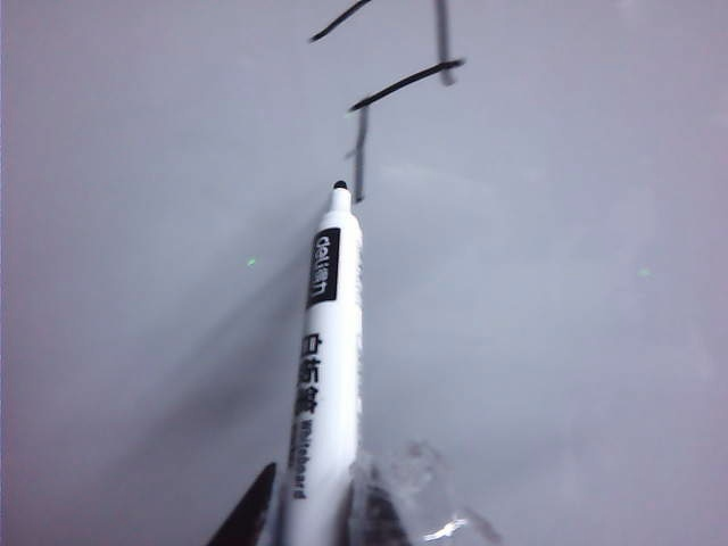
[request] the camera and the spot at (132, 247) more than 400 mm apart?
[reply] Nope.
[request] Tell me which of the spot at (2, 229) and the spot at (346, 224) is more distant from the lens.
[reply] That would be the spot at (2, 229).
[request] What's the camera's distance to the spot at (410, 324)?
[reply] Close to 199 mm.
